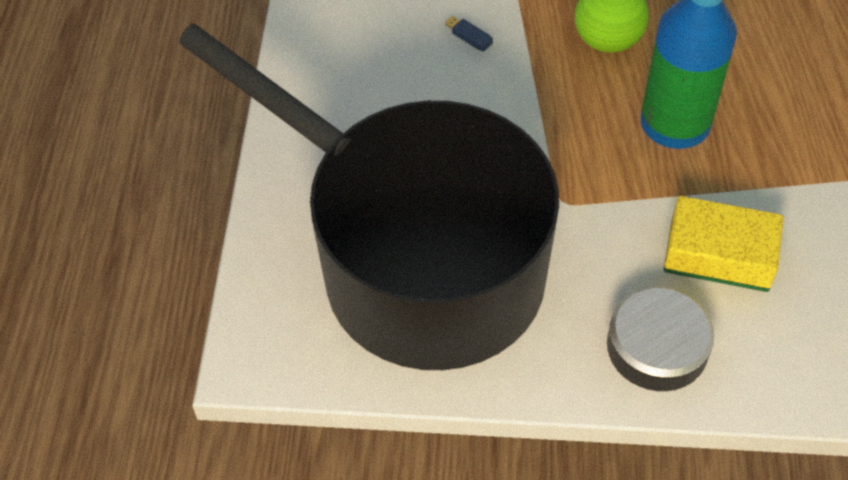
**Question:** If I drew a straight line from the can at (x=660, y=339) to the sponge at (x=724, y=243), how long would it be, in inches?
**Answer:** around 4.4 inches

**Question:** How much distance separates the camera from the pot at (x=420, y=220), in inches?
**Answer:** around 44.1 inches

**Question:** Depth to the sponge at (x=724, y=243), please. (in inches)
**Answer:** around 41.8 inches

